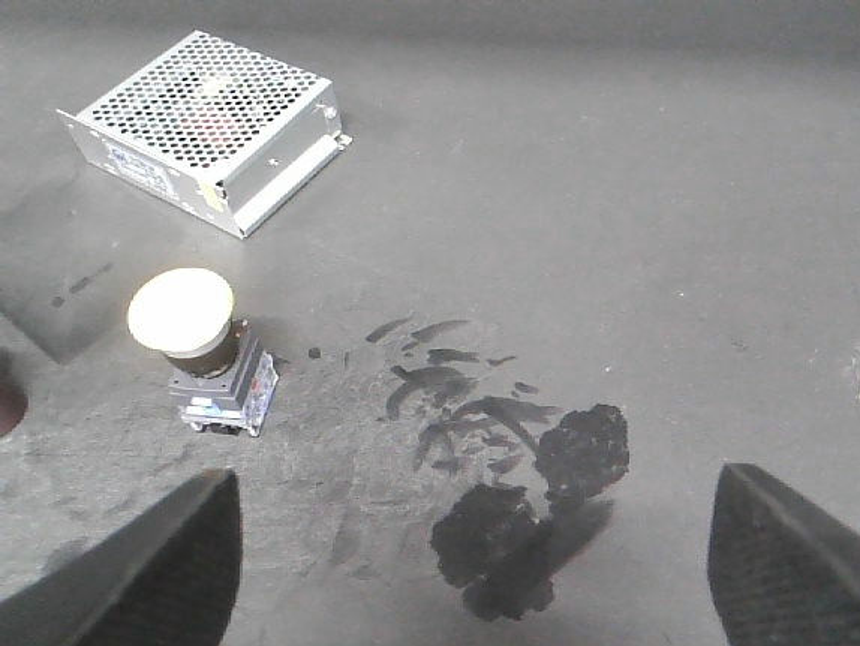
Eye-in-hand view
Query: Measure the width of the yellow cap at (177, 314) from the image. Answer in cm.
Result: 3.9 centimeters
Query: Camera-to-yellow cap at (177, 314) range, in cm?
Result: 28.8 centimeters
